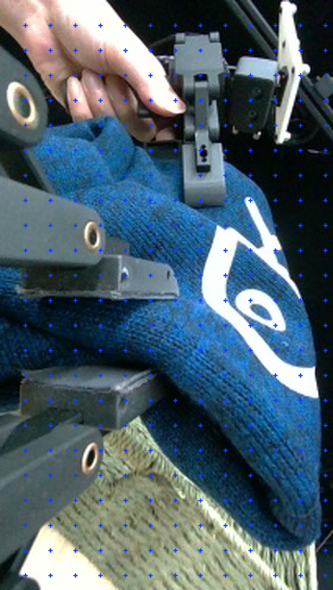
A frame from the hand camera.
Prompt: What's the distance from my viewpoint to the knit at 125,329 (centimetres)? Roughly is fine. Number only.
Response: 8

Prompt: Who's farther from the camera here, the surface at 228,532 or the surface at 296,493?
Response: surface at 228,532

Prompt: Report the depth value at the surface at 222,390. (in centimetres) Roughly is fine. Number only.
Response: 8

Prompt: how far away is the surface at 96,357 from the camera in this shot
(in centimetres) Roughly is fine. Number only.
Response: 9

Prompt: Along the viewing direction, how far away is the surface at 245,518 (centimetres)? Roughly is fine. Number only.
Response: 9

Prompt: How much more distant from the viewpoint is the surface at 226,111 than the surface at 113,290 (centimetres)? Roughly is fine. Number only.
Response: 21

